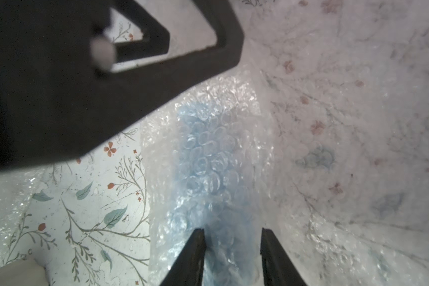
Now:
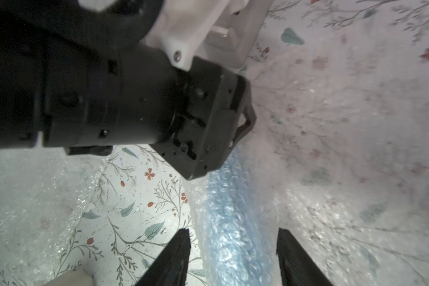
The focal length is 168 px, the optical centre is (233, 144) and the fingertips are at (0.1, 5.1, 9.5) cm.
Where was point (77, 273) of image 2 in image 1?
[28, 263]
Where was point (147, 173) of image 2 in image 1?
[107, 148]
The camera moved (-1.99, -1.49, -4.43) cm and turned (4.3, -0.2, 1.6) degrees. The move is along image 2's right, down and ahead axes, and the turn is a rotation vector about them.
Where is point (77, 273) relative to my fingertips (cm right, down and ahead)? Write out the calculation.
In image 1: (28, 263)
Lens distortion: small
Without the rotation = (28, 263) rotated by (-4.3, 0.2, -1.6) degrees = (21, 289)
Parallax in x = 21 - 77 = -56 px
Pixels from centre = 21 - 233 = -212 px
Depth = (focal length · move right - pixels from centre · move ahead) / parallax = (168 · (-1.99) - (-212) · (-4.43)) / (-56) = (-334.32 - 939.16) / (-56) = -1273.48 / (-56) = 22.7 cm
Right of the camera ≈ -21.1 cm
Down from the camera ≈ 16.4 cm
From the fingertips = (right, down, depth) - fingertips = (-21.1, 16.4, 22.7) - (0.1, 5.1, 9.5) = (-21.2, 11.3, 13.2) cm
Between the fingers? no
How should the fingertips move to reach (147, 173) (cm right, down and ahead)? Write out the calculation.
In image 1: (107, 148)
Lens distortion: small
Without the rotation = (107, 148) rotated by (-4.3, 0.2, -1.6) degrees = (108, 164)
Parallax in x = 108 - 147 = -39 px
Pixels from centre = 108 - 233 = -125 px
Depth = (focal length · move right - pixels from centre · move ahead) / parallax = (168 · (-1.99) - (-125) · (-4.43)) / (-39) = (-334.32 - 553.75) / (-39) = -888.07 / (-39) = 22.8 cm
Right of the camera ≈ -11.7 cm
Down from the camera ≈ 3.7 cm
From the fingertips = (right, down, depth) - fingertips = (-11.7, 3.7, 22.8) - (0.1, 5.1, 9.5) = (-11.8, -1.4, 13.3) cm
Between the fingers? no
